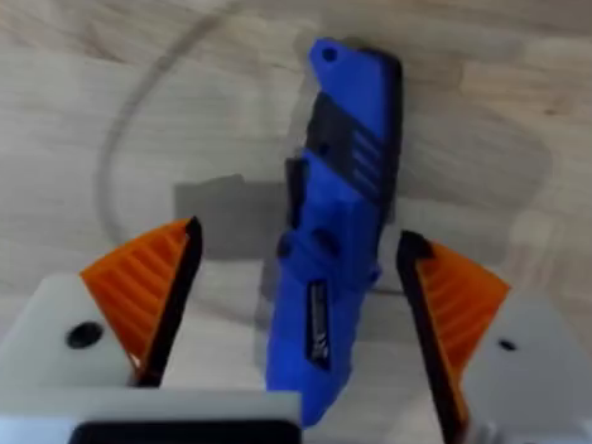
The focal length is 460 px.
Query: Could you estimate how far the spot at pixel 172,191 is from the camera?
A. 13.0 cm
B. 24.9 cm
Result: B. 24.9 cm
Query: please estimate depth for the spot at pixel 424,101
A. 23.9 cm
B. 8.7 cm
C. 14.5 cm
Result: A. 23.9 cm
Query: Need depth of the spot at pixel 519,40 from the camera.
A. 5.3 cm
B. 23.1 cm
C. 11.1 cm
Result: B. 23.1 cm
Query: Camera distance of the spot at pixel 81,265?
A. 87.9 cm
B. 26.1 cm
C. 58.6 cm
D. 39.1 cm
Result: B. 26.1 cm
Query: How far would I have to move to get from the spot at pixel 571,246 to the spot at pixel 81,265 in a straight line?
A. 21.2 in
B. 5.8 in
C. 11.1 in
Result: C. 11.1 in
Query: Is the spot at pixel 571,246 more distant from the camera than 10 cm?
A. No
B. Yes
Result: B. Yes
